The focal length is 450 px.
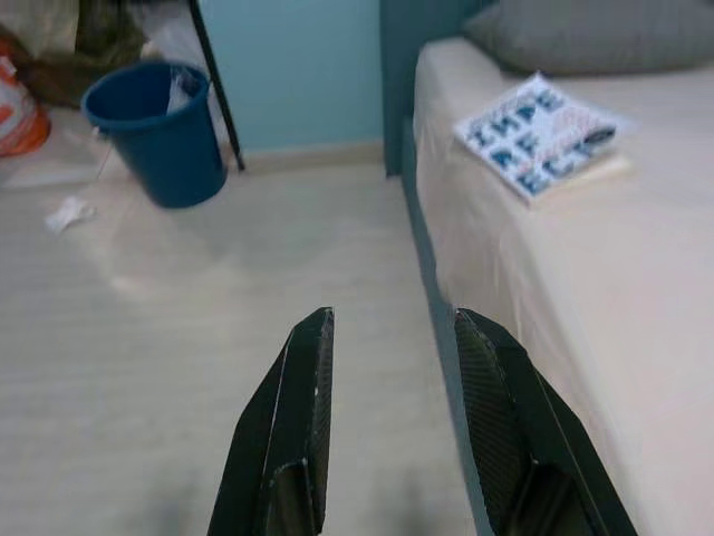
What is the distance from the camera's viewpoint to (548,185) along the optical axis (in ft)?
1.612

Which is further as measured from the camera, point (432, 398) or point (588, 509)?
point (432, 398)

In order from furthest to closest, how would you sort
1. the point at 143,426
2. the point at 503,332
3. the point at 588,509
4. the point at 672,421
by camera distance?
the point at 143,426
the point at 672,421
the point at 503,332
the point at 588,509

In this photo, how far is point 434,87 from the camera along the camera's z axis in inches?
32.00

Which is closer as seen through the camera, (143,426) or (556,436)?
(556,436)

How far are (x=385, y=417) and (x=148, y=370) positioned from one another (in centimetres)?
46.3

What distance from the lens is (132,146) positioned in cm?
102.0

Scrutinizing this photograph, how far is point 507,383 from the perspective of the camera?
79 mm

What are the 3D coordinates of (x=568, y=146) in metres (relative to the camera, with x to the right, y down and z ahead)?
(0.234, -0.132, 0.512)

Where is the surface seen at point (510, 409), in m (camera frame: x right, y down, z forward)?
(0.025, 0.023, 0.075)

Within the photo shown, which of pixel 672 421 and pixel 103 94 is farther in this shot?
pixel 103 94

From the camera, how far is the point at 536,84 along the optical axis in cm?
61.0

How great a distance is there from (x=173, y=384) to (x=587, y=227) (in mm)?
755

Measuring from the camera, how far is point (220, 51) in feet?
3.354

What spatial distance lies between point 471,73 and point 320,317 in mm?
819

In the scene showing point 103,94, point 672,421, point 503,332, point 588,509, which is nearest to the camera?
point 588,509

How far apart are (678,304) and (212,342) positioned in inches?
30.79

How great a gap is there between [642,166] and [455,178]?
21.8 cm

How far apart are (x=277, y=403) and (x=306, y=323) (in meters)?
0.024

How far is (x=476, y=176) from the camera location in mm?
577

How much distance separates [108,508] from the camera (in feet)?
2.490

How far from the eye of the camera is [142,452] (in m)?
0.803

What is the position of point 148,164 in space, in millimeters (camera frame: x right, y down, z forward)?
(-480, -233, 1065)
